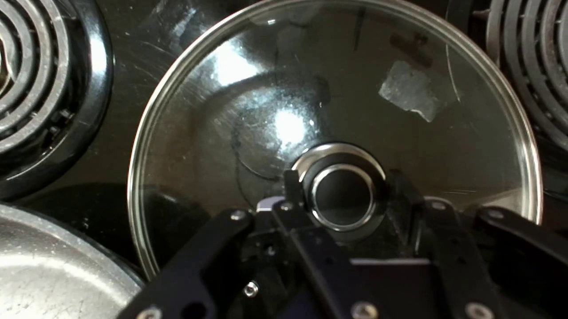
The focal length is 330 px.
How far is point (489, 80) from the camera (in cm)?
21.0
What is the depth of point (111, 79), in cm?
22.4
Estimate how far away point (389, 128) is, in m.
0.220
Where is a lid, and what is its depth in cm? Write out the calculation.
Location: (349, 76)
Endpoints: (133, 149), (514, 95)
Apparent span = sqrt((514 - 133)^2 + (149 - 95)^2) = 385 px
Actual span: about 24.5 cm
Depth = focal length * actual span / apparent span = 330 * 24.5 / 385 = 21.0 cm
